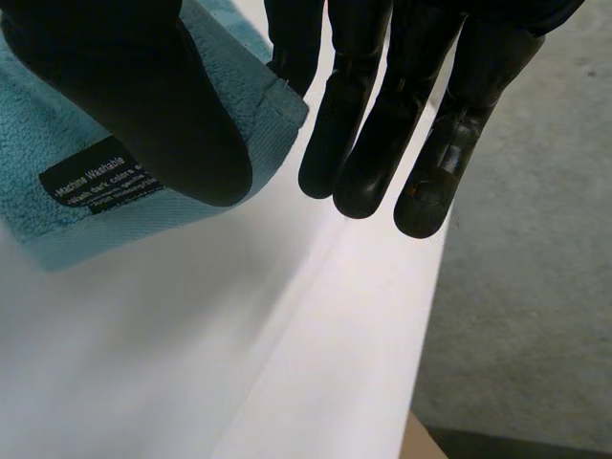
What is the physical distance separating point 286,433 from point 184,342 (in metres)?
0.080

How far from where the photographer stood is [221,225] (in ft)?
0.745

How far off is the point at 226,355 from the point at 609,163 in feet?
2.252

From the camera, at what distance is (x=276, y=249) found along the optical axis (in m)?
0.253

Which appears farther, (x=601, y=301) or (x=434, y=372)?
(x=434, y=372)

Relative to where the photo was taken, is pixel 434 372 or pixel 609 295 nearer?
pixel 609 295

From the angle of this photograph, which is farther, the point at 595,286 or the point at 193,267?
the point at 595,286

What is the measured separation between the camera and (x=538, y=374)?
34.88 inches

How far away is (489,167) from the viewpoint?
680 millimetres

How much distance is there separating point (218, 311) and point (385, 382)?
0.157 meters

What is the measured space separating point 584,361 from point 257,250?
91.1 centimetres

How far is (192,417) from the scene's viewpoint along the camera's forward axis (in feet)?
0.580

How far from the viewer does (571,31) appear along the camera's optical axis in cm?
53.0

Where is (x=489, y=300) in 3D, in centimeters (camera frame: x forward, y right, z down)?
(83.6, 41.6, 16.6)

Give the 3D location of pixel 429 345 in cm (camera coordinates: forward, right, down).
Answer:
(99.2, 33.6, 31.5)

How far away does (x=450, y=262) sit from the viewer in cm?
82.3

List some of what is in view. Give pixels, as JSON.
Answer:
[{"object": "towel", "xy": [30, 172]}, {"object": "black label", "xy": [99, 180]}]

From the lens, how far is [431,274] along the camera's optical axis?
0.406 metres
